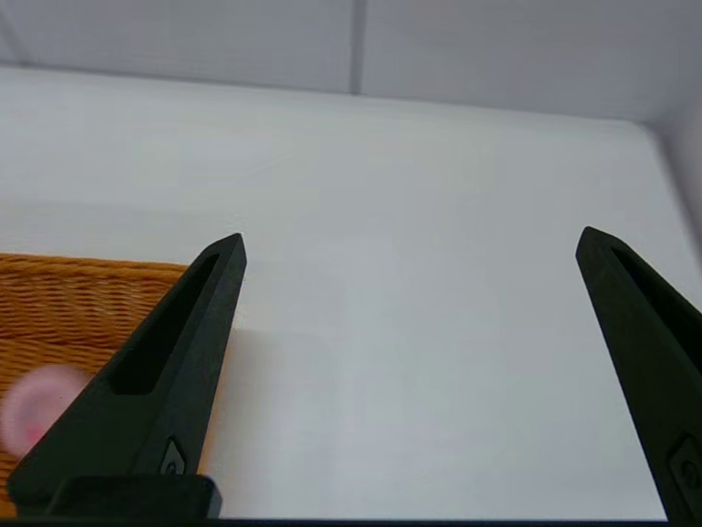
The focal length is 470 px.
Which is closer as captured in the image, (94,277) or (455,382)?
(94,277)

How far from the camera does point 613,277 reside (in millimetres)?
106

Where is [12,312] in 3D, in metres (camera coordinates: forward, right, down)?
(0.380, -0.267, 0.039)

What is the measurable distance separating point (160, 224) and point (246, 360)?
0.578 ft

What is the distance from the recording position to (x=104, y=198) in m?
0.497

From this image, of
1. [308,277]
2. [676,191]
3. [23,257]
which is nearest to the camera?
[23,257]

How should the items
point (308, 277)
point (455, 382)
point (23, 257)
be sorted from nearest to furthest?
1. point (23, 257)
2. point (455, 382)
3. point (308, 277)

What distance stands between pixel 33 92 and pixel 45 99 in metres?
0.022

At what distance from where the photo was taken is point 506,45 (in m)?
0.484

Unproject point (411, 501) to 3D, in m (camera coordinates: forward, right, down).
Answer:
(0.351, 0.045, 0.179)

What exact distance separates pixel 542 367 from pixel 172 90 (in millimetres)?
522

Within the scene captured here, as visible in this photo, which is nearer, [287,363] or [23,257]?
[23,257]

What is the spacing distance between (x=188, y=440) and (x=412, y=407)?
0.323m

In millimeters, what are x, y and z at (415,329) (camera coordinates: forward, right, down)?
(426, 59, 59)

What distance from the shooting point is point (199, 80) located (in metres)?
0.566

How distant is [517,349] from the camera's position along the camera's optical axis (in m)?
0.417

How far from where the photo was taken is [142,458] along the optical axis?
0.070 metres

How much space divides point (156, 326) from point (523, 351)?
1.252 feet

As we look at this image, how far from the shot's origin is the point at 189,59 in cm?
54.0

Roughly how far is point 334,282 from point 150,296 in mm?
164

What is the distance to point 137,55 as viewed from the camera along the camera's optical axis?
54.4 cm

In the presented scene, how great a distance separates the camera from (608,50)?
477 mm

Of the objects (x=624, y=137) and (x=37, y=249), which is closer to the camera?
(x=37, y=249)
